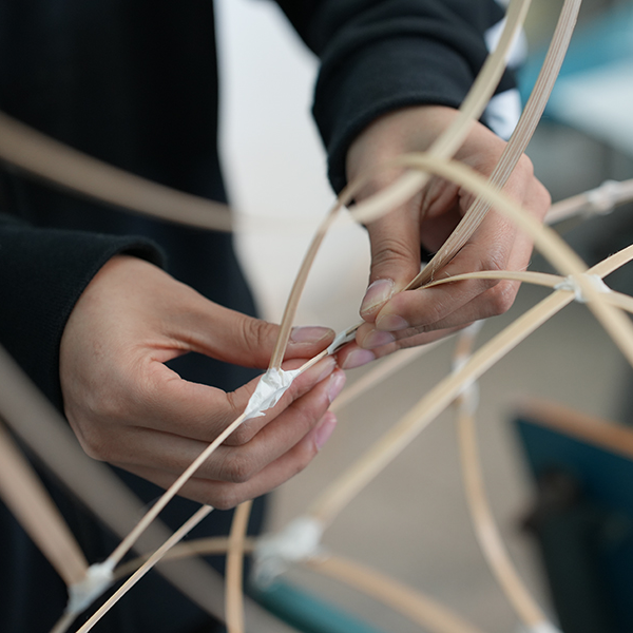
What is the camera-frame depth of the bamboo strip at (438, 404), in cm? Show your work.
Opposite edges: (312, 518), (560, 291)
True size parallel to the image plane: about 12.0 cm
Apparent size = sqrt((560 - 312)^2 + (518 - 291)^2) = 336 px
Focal length: about 650 px
Distance from the camera = focal length * true size / apparent size = 650 * 12.0 / 336 = 23.2 cm
